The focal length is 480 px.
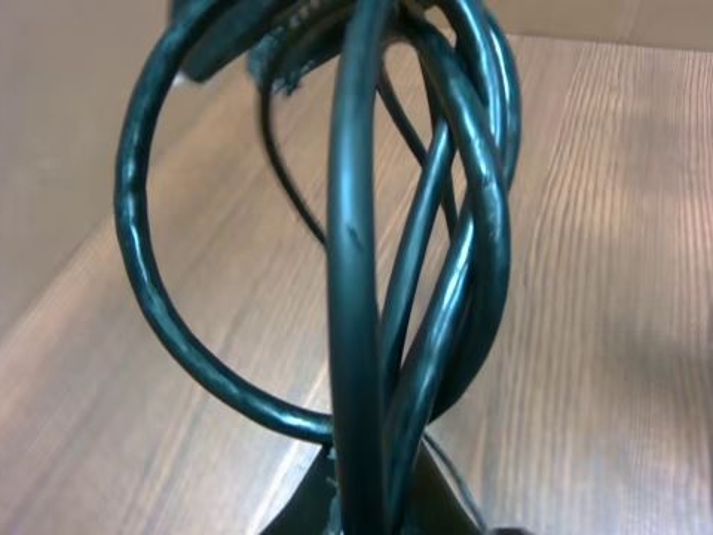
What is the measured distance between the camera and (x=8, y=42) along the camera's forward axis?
506 mm

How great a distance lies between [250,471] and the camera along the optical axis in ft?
1.428

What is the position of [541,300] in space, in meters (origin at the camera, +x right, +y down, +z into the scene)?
(0.190, 0.034, 0.486)

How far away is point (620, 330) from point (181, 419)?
434 mm

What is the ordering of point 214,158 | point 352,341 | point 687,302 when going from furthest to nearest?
point 214,158 > point 687,302 > point 352,341

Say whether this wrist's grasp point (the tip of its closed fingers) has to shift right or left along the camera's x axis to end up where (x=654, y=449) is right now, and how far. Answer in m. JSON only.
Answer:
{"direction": "right", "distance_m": 0.246}

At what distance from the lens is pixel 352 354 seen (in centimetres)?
6.5

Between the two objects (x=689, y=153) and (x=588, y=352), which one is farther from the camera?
(x=689, y=153)

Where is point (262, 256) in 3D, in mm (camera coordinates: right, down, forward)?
(-111, -13, 579)

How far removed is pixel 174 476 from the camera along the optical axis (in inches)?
17.47

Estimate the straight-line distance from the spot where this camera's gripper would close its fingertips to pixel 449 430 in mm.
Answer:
359

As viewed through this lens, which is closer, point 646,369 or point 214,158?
point 646,369

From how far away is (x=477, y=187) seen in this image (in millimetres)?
85

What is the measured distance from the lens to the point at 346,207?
0.212 feet

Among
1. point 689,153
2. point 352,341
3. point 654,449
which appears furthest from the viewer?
point 689,153

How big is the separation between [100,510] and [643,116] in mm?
762

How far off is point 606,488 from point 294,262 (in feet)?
1.250

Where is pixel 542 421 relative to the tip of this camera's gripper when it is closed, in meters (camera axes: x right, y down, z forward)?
(0.161, 0.102, 0.323)

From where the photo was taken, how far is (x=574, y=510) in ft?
1.229

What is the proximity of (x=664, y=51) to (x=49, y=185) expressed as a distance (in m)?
0.863

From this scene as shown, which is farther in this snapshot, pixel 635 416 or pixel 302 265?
pixel 302 265

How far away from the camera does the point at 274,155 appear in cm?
67.8

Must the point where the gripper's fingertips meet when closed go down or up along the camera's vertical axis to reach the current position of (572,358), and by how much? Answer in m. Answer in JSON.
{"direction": "down", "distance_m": 0.053}

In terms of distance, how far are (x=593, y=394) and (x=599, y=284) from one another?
0.122m

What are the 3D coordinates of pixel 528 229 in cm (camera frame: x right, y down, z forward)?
(19.6, -4.3, 54.2)

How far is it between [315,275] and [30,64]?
1.238ft

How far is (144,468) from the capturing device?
1.484 feet
